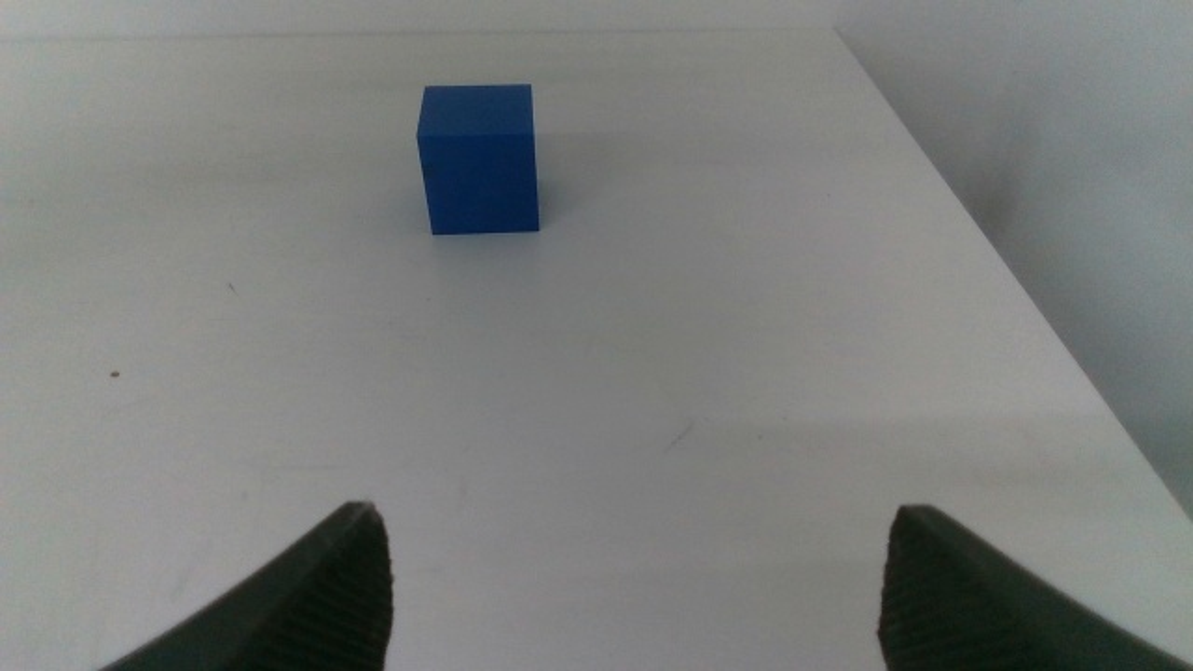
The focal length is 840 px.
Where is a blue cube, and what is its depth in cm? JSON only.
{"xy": [478, 118], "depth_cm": 37.9}
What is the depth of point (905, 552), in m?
0.109
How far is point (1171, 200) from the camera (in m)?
0.457
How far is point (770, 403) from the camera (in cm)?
30.6
